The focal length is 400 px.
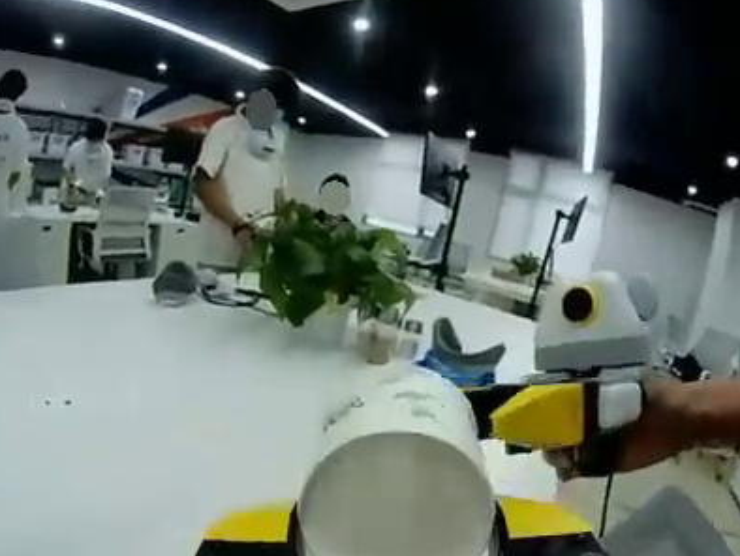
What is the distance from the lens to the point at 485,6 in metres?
2.639

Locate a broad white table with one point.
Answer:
[25,431]

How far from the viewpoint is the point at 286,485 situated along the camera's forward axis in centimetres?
40.2

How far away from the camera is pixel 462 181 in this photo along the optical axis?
92.74 inches

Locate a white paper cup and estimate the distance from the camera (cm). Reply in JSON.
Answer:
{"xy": [397, 496], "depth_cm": 8.0}

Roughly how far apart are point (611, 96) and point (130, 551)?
178.45 inches

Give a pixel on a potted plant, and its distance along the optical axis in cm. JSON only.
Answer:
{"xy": [325, 265], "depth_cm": 79.8}

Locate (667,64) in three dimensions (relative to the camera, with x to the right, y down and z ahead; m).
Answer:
(2.427, -1.884, 2.266)

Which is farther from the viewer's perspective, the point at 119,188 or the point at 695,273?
the point at 695,273

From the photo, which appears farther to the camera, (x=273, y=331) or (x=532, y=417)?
(x=273, y=331)

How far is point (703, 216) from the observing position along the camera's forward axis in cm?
404.4

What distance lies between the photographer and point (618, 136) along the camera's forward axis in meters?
3.951

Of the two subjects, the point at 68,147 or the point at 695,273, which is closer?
the point at 68,147

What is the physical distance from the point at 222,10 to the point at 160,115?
2.361 metres

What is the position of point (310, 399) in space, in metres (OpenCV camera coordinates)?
(-0.099, 0.198, 0.629)

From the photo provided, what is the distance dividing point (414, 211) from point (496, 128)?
1.734 meters

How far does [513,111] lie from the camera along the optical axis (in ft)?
14.919

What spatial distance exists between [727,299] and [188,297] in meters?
5.053

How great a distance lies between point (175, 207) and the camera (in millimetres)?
3888

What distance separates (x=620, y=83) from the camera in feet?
9.600
